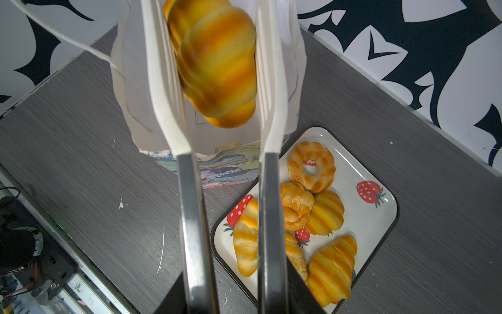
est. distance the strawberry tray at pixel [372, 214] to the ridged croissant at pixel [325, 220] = 13 centimeters.
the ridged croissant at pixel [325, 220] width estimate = 6 centimeters.
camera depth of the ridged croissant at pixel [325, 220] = 34 centimeters.
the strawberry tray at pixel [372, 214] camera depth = 38 centimeters.
